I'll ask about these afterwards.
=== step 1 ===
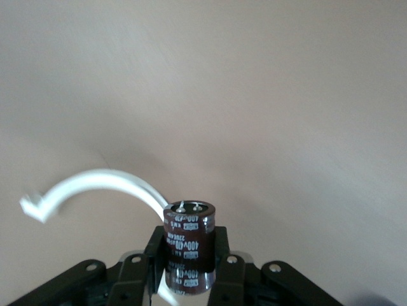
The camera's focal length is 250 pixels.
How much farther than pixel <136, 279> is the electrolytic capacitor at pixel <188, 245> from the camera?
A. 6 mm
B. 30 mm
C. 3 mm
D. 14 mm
B

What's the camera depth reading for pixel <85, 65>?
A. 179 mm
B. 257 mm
B

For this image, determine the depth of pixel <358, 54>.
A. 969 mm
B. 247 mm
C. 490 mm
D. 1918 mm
B

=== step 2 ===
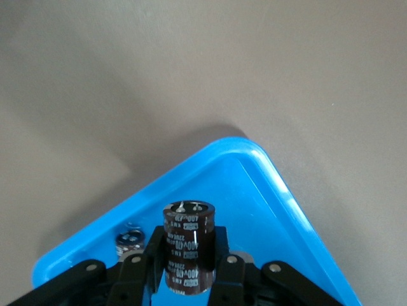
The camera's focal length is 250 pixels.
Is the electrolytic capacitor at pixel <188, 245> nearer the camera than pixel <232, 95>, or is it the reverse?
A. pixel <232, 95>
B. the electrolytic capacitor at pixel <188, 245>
B

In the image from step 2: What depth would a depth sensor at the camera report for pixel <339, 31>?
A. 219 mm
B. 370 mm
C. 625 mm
A

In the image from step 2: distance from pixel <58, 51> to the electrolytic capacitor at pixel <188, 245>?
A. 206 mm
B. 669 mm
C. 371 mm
A

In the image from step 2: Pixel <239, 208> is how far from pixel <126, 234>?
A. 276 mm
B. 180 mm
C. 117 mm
C

